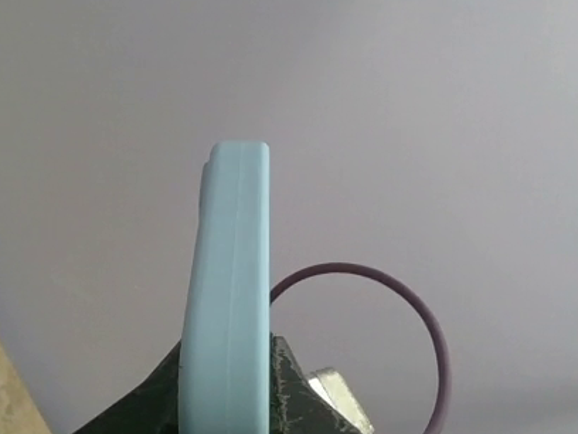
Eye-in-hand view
Which lies at a shorter distance from the camera: the surface at (227, 4) or the surface at (250, 200)?
the surface at (250, 200)
How far back from the lens is the surface at (214, 82)? A rough figure will do.
29 inches
Not the pixel distance, the real one: how far is the surface at (245, 63) from the surface at (517, 400)? A rough figure will do.
21 inches
Based on this photo, what's the distance between the surface at (214, 82) and the surface at (330, 308)? A rough figure will do.
12 inches
